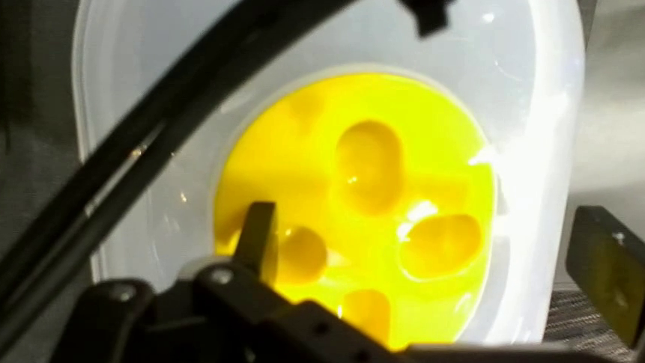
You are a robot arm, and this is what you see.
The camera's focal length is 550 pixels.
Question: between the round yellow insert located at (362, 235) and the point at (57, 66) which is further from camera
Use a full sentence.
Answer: Between the round yellow insert located at (362, 235) and the point at (57, 66), the greater distance from the camera belongs to the point at (57, 66).

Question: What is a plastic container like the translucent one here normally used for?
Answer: It is normally used for holding or storing things.

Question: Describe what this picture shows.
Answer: A robot's black gripper and dark cables are seen over a translucent whitish container with a shiny, round piece with rounded hollows inside it.

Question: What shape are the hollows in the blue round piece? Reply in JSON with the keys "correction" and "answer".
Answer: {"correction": "The round piece is yellow, not blue.", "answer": "The hollows are rounded, and some are oval."}

